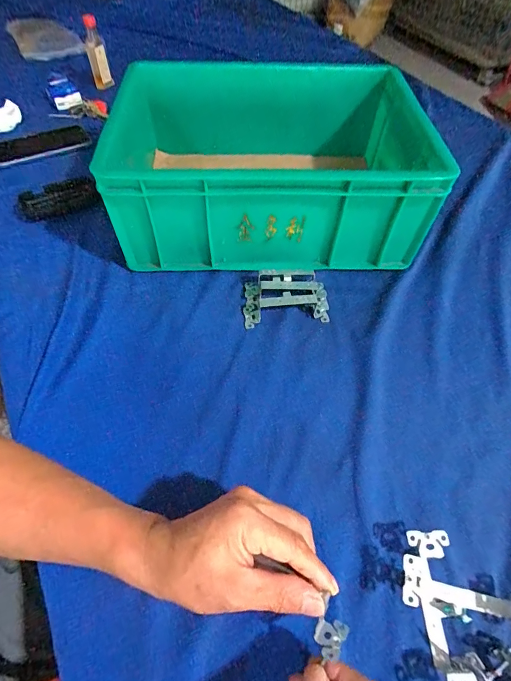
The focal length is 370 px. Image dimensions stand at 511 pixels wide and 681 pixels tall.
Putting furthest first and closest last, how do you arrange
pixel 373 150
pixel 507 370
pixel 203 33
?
1. pixel 203 33
2. pixel 373 150
3. pixel 507 370

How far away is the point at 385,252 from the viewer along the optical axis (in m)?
0.50

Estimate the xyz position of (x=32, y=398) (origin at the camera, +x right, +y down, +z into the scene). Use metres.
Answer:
(-0.245, 0.064, 0.410)

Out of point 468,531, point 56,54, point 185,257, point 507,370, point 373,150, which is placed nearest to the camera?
point 468,531

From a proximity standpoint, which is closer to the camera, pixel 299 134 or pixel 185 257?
pixel 185 257

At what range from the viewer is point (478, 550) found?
12.88 inches

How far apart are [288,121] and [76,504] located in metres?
0.64

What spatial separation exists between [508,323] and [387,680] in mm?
397

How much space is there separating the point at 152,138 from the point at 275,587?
632 mm

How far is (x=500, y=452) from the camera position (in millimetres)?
374

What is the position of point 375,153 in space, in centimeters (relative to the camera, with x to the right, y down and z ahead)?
(19.6, -30.4, 60.8)

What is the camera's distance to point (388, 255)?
19.80 inches

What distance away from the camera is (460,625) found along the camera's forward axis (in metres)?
0.29

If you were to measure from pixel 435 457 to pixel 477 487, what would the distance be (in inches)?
1.70

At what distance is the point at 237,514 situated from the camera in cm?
25.6

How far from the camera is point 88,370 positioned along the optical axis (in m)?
0.43

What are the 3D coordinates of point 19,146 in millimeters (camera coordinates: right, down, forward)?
(-438, -359, 693)

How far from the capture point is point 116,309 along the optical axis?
0.47 m

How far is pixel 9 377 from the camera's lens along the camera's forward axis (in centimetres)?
41.4

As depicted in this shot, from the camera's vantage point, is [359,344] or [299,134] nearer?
[359,344]

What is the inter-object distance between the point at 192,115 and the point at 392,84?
12.42 inches

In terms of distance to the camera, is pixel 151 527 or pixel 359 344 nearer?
pixel 151 527

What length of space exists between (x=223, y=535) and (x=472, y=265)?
19.35 inches
